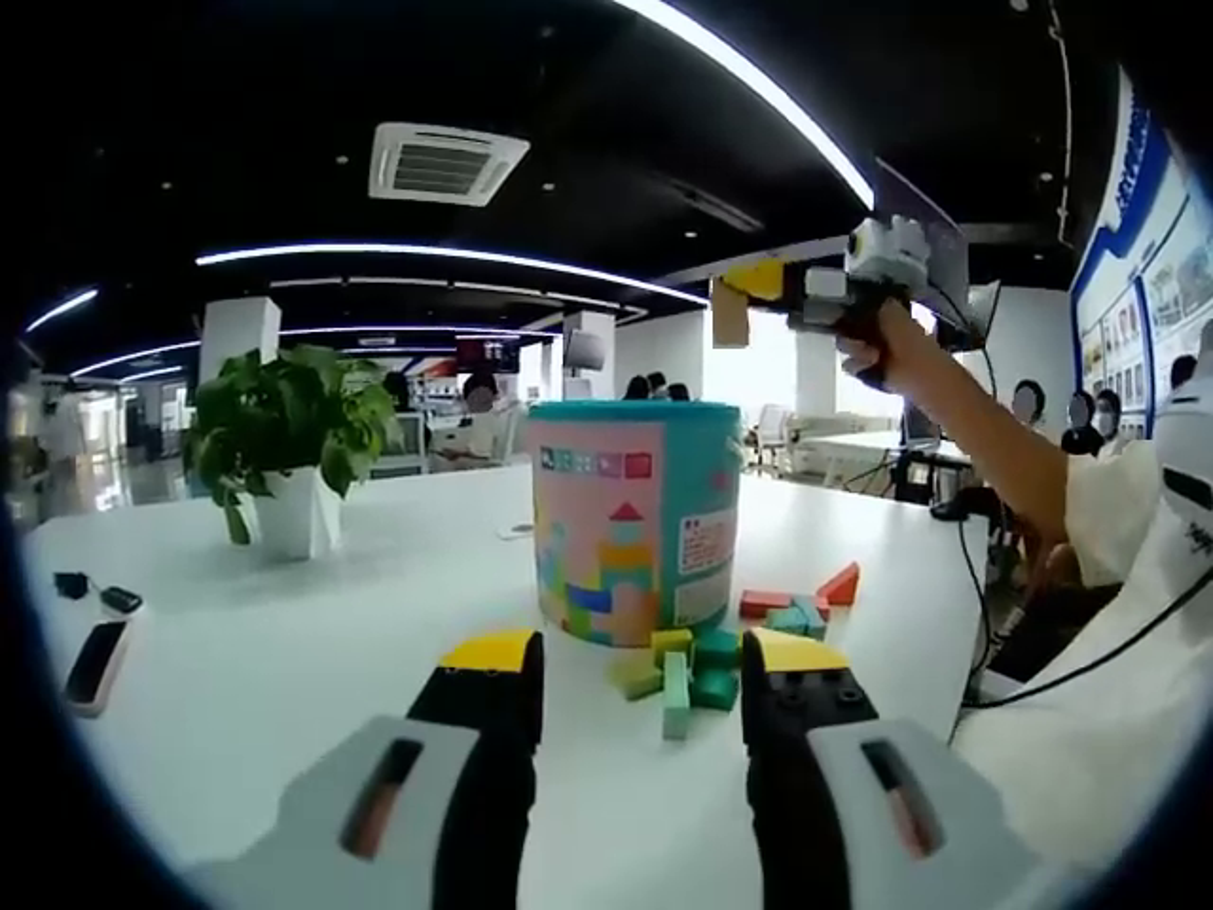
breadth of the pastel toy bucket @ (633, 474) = 17.2 cm
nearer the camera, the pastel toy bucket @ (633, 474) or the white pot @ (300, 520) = the pastel toy bucket
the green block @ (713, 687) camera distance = 23.9 cm
